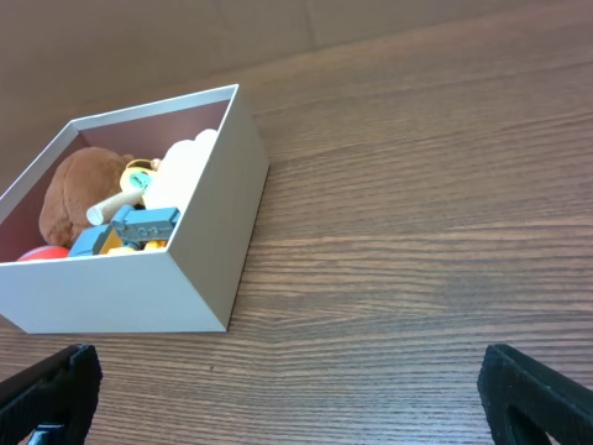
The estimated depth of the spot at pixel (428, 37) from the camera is 527 mm.
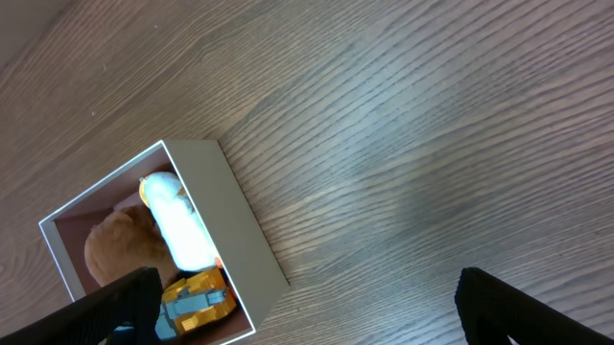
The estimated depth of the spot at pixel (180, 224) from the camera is 313 mm.
